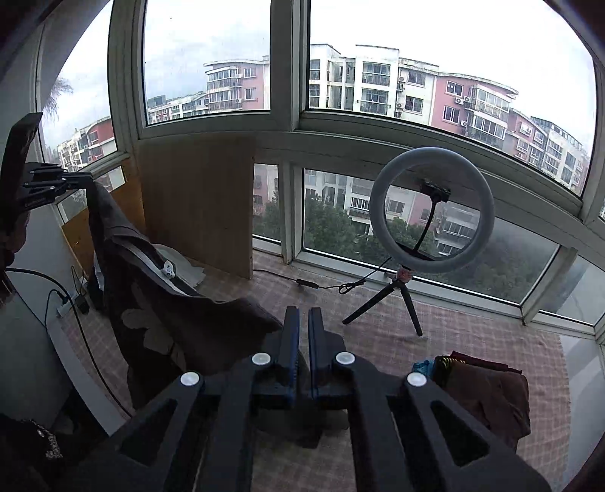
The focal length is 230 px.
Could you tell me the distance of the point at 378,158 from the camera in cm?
46.0

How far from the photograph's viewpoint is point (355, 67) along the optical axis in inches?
16.22

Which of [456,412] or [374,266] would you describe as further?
[374,266]

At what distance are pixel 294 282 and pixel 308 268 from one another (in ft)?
0.243

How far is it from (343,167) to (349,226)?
0.767ft

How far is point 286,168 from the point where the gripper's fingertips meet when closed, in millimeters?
486

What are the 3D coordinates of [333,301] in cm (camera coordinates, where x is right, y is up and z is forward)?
(8.9, -13.8, 65.9)

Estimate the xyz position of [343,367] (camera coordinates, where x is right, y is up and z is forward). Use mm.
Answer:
(14, -39, 73)

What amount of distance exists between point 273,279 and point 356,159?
1.403 feet

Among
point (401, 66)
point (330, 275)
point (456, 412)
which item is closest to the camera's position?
point (456, 412)

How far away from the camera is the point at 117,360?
429 millimetres

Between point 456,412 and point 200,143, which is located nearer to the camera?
point 456,412

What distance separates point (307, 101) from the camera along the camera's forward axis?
1.611ft

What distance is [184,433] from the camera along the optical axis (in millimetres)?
43

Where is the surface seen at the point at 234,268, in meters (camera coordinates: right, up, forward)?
(-0.210, -0.047, 0.702)

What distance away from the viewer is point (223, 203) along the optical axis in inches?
22.74

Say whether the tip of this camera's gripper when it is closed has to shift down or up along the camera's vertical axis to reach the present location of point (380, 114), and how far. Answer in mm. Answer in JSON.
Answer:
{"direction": "up", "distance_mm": 369}

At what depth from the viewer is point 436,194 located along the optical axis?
1.379ft

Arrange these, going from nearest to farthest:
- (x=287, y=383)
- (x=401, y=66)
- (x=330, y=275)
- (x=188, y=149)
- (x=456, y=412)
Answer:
(x=456, y=412), (x=287, y=383), (x=401, y=66), (x=188, y=149), (x=330, y=275)

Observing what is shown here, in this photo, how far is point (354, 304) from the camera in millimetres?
655

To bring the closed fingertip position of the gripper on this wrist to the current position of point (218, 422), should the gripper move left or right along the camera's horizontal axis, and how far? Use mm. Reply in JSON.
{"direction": "left", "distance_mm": 24}

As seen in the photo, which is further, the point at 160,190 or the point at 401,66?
the point at 160,190

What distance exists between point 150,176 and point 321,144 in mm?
530

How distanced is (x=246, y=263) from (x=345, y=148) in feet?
1.376

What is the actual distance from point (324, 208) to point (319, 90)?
1.114 feet

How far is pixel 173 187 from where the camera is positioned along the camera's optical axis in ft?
1.935

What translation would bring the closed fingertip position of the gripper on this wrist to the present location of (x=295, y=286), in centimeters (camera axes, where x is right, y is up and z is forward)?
(-2.3, -6.2, 57.1)
